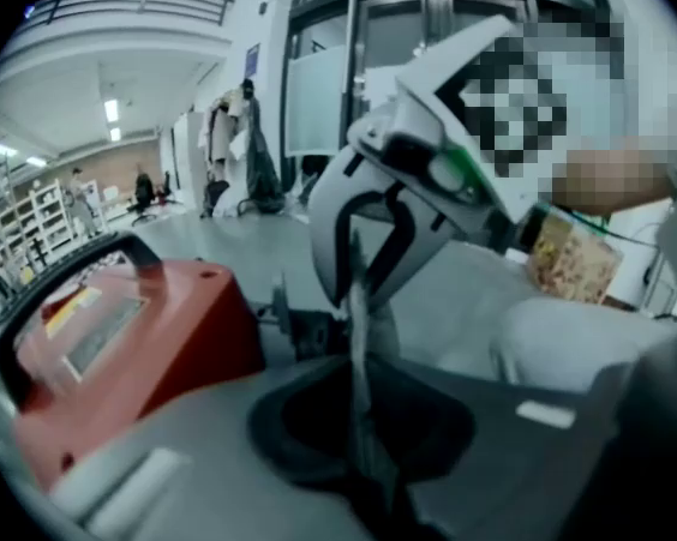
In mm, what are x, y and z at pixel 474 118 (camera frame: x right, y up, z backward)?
(73, 84, -65)

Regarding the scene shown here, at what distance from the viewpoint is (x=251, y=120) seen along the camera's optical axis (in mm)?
1415

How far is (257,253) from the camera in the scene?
1.063 meters

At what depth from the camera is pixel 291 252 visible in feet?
3.544

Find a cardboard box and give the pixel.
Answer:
(573, 258)

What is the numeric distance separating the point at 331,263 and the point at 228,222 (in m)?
1.905

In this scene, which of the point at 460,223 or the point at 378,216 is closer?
the point at 460,223

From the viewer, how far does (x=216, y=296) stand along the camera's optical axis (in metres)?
0.089

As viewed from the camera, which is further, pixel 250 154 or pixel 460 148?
pixel 250 154

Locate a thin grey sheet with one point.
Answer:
[360,378]

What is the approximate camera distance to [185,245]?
1188 millimetres

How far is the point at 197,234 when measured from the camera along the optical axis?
1.379 metres

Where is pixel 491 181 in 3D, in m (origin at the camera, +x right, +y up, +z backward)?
(0.088, 0.052, -0.077)

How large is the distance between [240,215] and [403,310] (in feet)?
6.284

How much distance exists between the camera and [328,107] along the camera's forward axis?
1493mm

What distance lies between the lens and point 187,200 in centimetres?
229.7

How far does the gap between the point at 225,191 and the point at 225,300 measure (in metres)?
2.266

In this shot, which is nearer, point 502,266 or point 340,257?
point 340,257

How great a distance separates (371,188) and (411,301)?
2.302 feet
